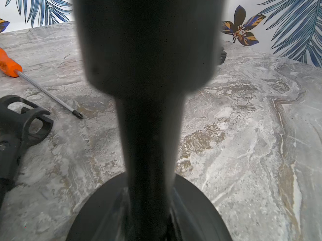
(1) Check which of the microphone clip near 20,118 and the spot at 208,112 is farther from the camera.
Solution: I'd go with the spot at 208,112.
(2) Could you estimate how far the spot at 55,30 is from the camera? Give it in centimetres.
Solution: About 39.4 centimetres.
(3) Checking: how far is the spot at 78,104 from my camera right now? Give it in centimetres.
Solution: Estimated at 21.4 centimetres.
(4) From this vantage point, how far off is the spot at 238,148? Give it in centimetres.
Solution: I'd say 20.8 centimetres.
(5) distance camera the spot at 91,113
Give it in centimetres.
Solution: The depth is 20.8 centimetres.
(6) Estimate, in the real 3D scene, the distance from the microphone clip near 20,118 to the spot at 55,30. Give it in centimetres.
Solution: Straight line: 36.7 centimetres.
